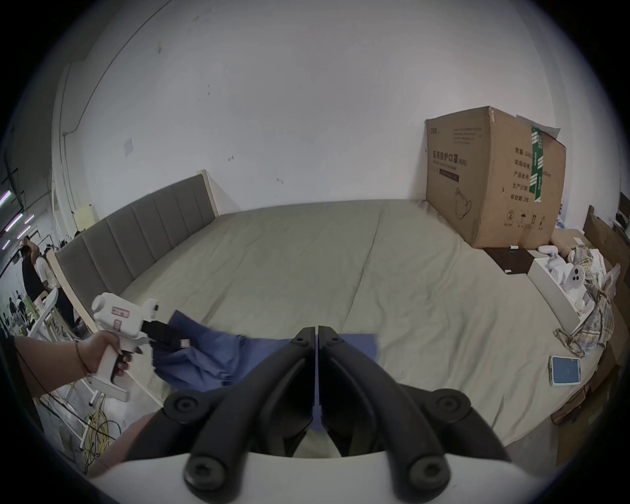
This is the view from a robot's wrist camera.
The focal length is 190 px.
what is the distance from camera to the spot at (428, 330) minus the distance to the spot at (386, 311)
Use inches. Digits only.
-2.5

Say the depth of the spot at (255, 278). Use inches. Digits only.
21.3

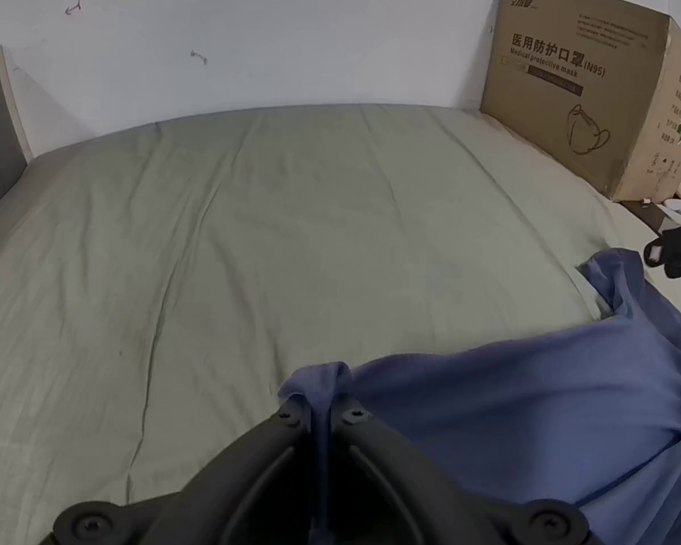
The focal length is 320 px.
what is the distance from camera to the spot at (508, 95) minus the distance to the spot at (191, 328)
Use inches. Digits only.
22.6

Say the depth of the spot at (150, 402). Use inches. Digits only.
8.7

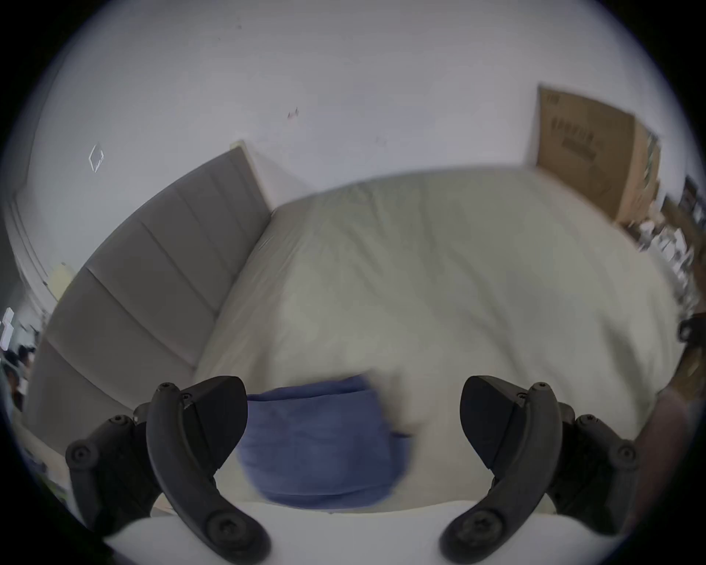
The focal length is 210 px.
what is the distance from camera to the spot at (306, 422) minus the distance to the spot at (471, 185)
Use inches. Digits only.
-15.7

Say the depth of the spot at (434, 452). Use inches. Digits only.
8.1

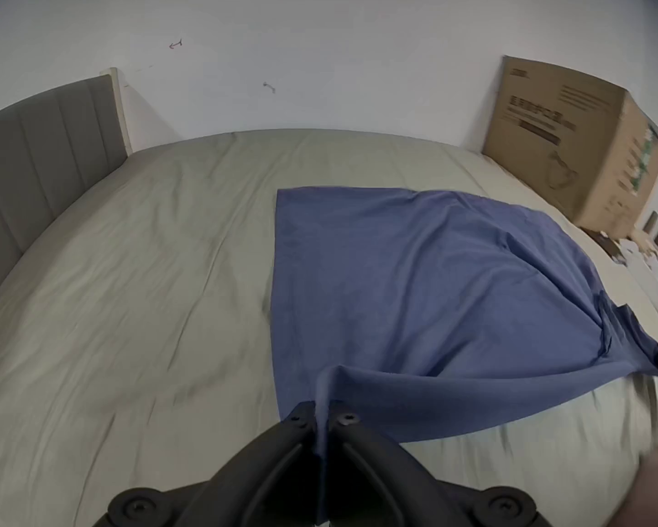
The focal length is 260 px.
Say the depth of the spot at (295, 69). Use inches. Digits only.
30.0

